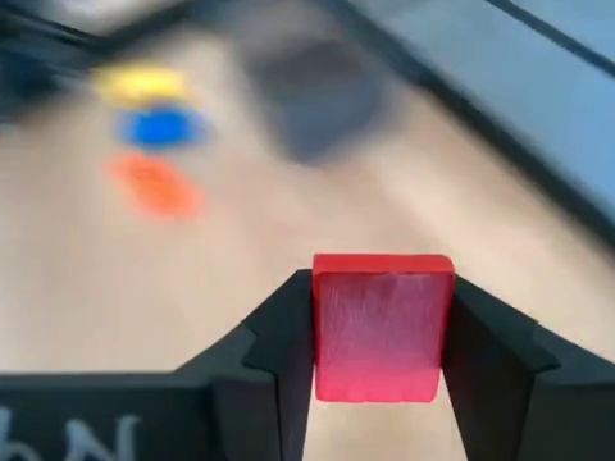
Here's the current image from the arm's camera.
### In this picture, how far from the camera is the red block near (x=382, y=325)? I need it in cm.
about 9.2 centimetres

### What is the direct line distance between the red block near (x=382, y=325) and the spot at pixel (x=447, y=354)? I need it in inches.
about 0.6 inches

